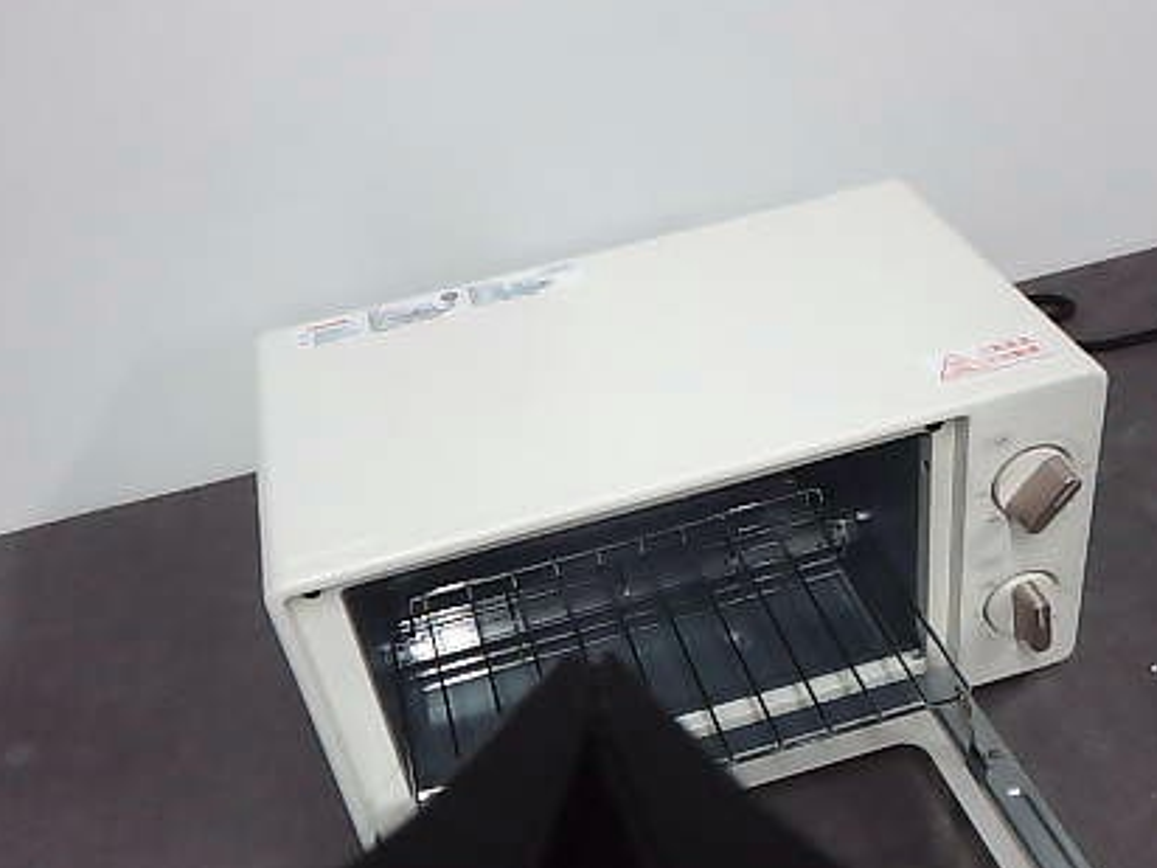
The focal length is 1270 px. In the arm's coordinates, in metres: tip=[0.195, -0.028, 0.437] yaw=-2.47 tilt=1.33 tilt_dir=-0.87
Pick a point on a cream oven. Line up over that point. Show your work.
Cream oven: at (681, 481)
Where the gripper would land: below the picture
Gap right in the picture ≈ 0.007 m
Gap up in the picture ≈ 0.333 m
Picture right, in the arm's axes = (cos(yaw), sin(yaw)) = (cos(-2.47), sin(-2.47)) = (-0.783, -0.622)
Picture up, in the arm's axes = (-sin(yaw), cos(yaw)) = (0.622, -0.783)
Move = gap right × picture right + gap up × picture up = 0.007 × (-0.783, -0.622) + 0.333 × (0.622, -0.783) = (0.202, -0.265) m
Target = tip + move = (0.195, -0.028) + (0.202, -0.265) = (0.397, -0.293) m
Distance to move = √(0.202² + (-0.265)²) = 0.333 m
Lined up to begin with (within 0.02 m)? 0.333 ≥ 0.02, so no
